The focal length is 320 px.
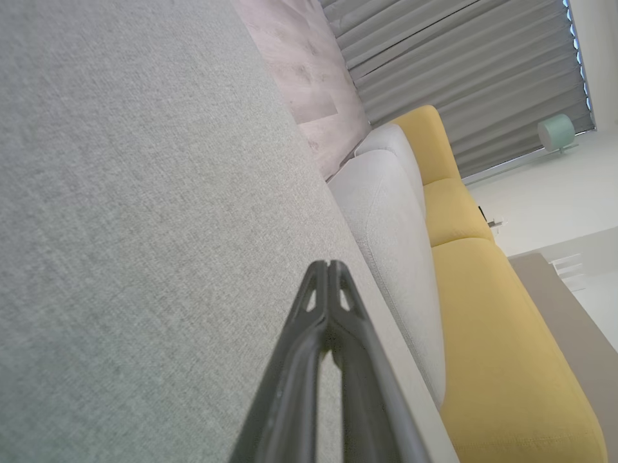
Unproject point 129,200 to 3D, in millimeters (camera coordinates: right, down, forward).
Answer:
(-79, -14, 143)

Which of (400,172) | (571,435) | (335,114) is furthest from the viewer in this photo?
(335,114)

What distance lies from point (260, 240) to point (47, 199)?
11.7cm

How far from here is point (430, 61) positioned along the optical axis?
122.99 inches

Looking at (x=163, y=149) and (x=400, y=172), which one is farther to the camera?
(x=400, y=172)

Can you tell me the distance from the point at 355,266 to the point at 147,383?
284 millimetres

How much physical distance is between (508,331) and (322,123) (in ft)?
4.680

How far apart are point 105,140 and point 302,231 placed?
0.519 feet

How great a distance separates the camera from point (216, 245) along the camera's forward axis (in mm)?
177

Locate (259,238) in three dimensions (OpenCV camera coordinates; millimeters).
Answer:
(-33, 5, 214)

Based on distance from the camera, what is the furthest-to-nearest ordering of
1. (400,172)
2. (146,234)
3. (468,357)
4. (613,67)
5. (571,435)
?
1. (613,67)
2. (400,172)
3. (468,357)
4. (571,435)
5. (146,234)

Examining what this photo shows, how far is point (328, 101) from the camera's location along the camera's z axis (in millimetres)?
2129

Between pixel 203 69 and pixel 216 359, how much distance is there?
0.657 ft

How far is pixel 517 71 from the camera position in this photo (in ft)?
9.701

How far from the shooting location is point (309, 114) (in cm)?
167.3

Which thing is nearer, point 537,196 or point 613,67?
point 537,196

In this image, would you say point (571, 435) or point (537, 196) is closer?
point (571, 435)

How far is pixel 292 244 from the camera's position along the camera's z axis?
0.249 m

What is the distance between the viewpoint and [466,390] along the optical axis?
82.5 cm

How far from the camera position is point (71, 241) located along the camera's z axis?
0.118 meters

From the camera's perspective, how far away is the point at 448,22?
2.958 m

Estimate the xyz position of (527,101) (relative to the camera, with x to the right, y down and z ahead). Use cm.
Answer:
(218.1, -130.2, 302.9)

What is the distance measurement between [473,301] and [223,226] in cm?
119.8
